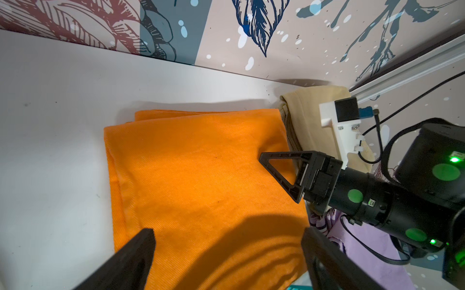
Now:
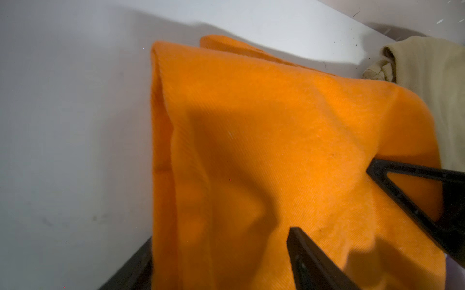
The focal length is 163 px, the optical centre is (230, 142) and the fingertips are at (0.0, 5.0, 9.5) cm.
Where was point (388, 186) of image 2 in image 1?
[268, 169]
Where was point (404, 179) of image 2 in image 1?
[280, 162]
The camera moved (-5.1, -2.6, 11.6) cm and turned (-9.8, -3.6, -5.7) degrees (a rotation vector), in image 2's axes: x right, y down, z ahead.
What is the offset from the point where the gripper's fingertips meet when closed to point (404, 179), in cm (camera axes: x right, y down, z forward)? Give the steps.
Match in image 1: (280, 162)
Lens distortion: small
With the camera's turn undone = (280, 162) rotated by (9.8, 3.6, 5.7) degrees = (290, 140)
Disparity in x = 290 − 404 = -114 px
Pixels from centre = 290 − 230 = 60 px
Depth = (focal length × move right − pixels from centre × move ahead) / disparity = (163 × (-5.1) − 60 × 11.6) / (-114) = (-831.3 − 696) / (-114) = -1527.3 / (-114) = 13.4 cm
Right of the camera ≈ 14.4 cm
Down from the camera ≈ 2.9 cm
Offset = (right, down, depth) − fingertips = (14.4, 2.9, 13.4) − (0.0, 5.0, 9.5) = (14.4, -2.1, 3.9) cm
Between the fingers? no
